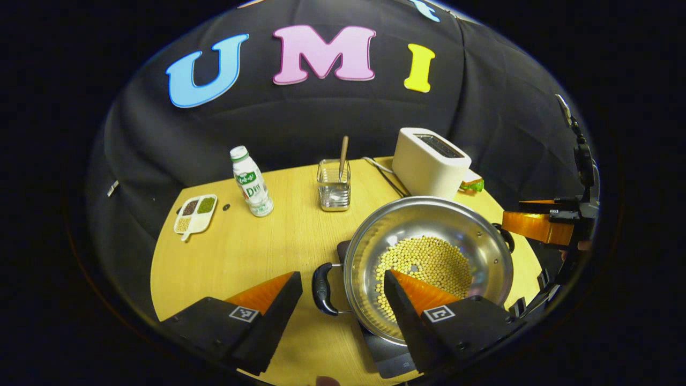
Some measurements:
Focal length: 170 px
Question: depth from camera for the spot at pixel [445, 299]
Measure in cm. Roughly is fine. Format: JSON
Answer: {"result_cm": 7}

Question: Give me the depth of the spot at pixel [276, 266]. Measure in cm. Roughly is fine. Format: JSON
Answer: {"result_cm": 30}

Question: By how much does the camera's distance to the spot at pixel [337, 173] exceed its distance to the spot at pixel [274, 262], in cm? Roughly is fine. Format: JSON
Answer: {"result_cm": 15}

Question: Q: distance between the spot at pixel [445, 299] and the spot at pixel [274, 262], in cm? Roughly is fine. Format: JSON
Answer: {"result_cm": 32}

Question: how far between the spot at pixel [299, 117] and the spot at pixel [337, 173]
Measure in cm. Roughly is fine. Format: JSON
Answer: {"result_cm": 29}

